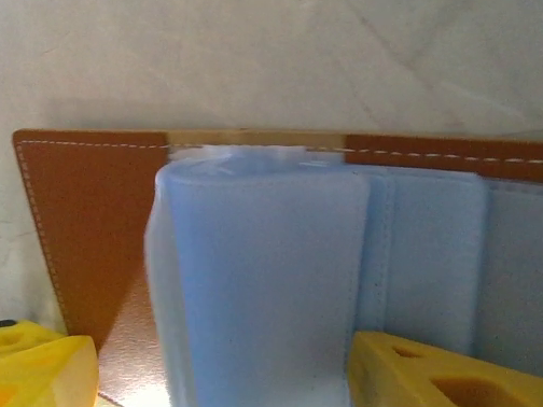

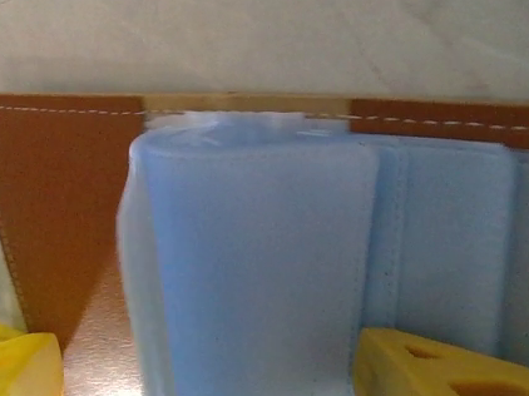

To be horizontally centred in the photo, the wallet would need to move left.
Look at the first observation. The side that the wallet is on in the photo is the right.
